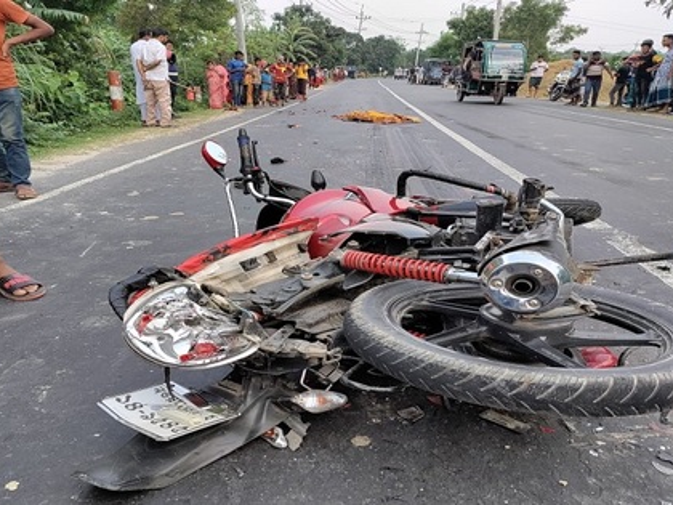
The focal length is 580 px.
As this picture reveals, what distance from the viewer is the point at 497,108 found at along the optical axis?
18.8 m

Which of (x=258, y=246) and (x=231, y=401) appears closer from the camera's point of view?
(x=231, y=401)

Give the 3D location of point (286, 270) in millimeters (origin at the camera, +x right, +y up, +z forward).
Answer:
(-190, -66, 2181)

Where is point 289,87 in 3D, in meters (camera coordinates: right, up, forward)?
(-2.14, 7.42, 26.15)

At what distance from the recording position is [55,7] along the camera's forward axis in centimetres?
1113

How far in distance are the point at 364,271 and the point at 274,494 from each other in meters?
0.80

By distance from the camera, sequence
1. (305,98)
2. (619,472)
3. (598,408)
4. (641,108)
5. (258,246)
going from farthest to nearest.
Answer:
(305,98) → (641,108) → (258,246) → (619,472) → (598,408)

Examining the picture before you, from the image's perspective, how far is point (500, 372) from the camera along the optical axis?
145cm

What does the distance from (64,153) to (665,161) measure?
8.08 metres

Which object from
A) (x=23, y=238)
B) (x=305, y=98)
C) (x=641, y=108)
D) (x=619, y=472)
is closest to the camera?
(x=619, y=472)

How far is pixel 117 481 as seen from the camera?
1.54 meters

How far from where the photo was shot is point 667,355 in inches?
65.9

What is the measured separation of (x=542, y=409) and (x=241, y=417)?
85 centimetres

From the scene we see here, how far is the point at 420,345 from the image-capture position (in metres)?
1.58

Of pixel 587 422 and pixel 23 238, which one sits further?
pixel 23 238

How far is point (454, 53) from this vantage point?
7147cm

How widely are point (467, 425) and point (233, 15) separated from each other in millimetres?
22149

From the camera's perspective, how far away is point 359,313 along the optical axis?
179 centimetres

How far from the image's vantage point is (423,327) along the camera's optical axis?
2.13m

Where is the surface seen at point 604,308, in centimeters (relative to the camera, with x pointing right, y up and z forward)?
(92, -19, 203)

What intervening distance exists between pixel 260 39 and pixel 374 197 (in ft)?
109

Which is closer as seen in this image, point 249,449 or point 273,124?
point 249,449

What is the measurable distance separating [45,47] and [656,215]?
11918 mm
